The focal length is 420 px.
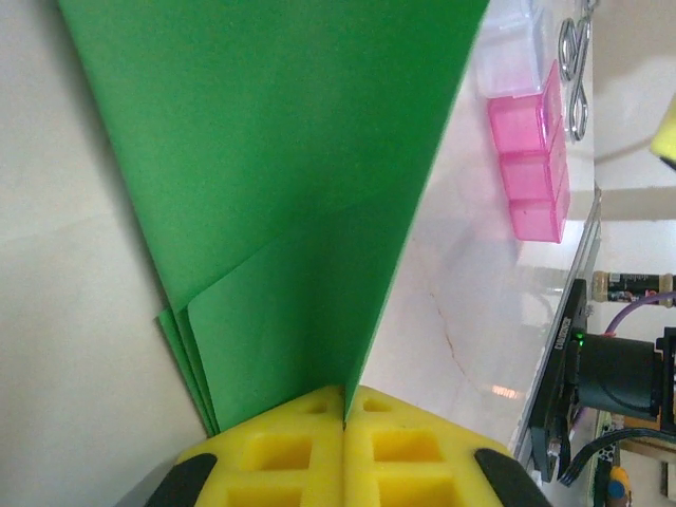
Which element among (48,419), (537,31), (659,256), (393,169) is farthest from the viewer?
(659,256)

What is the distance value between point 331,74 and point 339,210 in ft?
0.079

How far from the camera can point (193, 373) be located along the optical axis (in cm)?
7.0

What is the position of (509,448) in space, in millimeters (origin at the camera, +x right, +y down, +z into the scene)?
(104, 119, 250)

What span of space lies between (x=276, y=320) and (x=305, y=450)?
0.023 m

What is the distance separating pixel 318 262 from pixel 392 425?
0.032 meters

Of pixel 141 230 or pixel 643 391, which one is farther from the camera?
pixel 643 391

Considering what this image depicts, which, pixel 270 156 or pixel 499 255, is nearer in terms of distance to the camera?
pixel 270 156

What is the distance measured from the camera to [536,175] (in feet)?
0.641

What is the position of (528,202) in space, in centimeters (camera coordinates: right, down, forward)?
(9.6, -2.6, 20.8)

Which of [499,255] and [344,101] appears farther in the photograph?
[499,255]

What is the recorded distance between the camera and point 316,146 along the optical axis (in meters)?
0.074

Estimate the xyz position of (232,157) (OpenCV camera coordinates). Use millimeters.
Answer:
(-17, -15, 66)

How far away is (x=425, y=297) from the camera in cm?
14.4

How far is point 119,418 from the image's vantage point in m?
0.062

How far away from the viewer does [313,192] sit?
76mm

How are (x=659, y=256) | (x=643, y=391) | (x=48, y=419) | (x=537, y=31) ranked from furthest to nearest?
(x=659, y=256) → (x=643, y=391) → (x=537, y=31) → (x=48, y=419)

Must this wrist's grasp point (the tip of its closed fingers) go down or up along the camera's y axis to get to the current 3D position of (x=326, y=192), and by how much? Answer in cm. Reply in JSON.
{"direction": "up", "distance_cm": 4.6}

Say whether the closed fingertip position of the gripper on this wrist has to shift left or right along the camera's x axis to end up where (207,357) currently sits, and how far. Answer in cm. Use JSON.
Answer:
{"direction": "left", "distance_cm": 2.3}

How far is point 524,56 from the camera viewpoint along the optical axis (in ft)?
0.522

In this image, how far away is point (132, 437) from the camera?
64mm

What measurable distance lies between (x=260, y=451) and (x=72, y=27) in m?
0.068

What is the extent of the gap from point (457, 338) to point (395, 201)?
0.360 feet

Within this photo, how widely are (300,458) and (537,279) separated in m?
0.254

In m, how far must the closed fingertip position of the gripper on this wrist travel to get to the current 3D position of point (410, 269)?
0.055

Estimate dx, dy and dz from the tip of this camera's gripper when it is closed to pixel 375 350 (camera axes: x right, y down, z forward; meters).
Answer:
(0.009, -0.007, 0.027)

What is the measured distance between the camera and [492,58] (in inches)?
6.51
